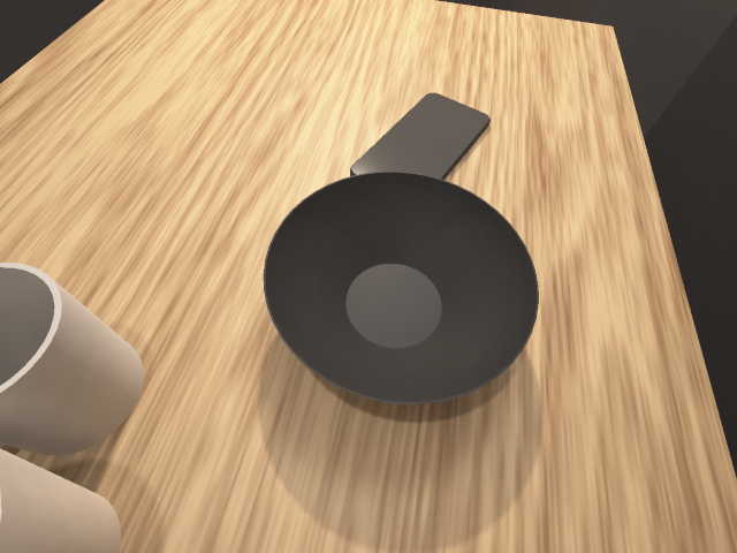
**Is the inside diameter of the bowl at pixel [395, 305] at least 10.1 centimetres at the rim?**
Yes.

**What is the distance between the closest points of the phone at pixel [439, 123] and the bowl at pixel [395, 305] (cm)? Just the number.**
3.5

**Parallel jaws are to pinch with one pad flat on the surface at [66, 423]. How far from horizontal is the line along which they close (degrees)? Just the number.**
0

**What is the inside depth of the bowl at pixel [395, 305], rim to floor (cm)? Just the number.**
4.8

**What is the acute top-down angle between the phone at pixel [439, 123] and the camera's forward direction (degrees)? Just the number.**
30

